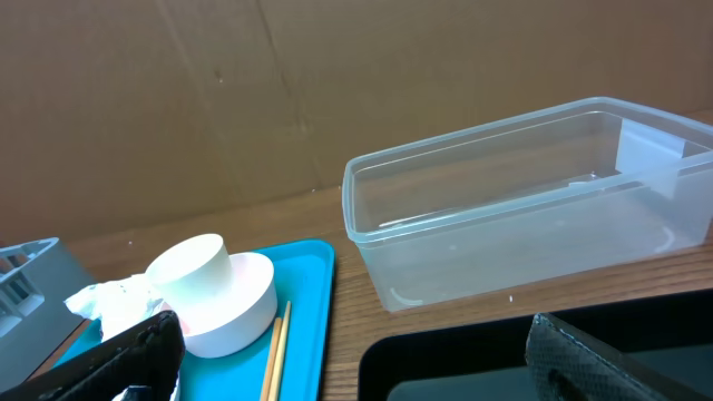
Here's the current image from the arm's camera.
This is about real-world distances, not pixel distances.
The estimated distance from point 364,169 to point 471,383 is 262 mm.
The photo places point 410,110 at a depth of 577 mm.
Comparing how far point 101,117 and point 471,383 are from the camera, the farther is point 101,117.
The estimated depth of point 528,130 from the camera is 435 mm.
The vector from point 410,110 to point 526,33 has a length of 195 mm.
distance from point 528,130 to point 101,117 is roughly 680 mm
